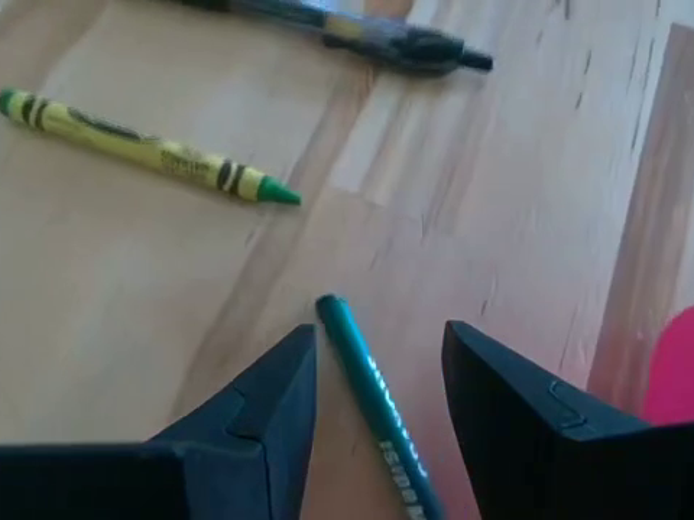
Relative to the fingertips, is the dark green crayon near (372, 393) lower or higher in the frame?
lower
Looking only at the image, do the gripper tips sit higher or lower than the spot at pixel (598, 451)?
higher
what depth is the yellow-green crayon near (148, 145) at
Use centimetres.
around 13.2 cm
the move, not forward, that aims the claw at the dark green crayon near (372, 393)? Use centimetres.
left by 0.1 cm; down by 1.4 cm
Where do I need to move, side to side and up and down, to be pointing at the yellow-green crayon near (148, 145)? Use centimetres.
left by 6.3 cm; up by 4.1 cm
